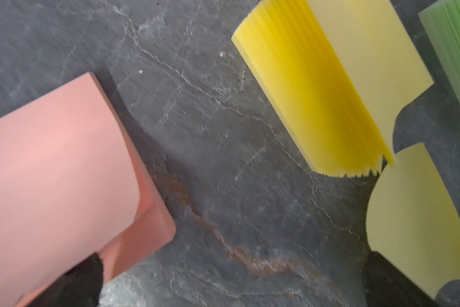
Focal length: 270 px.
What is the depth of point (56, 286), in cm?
7.5
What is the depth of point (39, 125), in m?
0.114
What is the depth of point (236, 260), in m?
0.134
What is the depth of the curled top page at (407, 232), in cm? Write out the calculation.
Real span ~ 4.9 cm
Edges: (371, 248), (456, 211)
Span in the image = sqrt((456 - 371)**2 + (248 - 211)**2) = 93 px
Depth = focal length * real span / span in the image = 270 * 4.9 / 93 = 14.2 cm
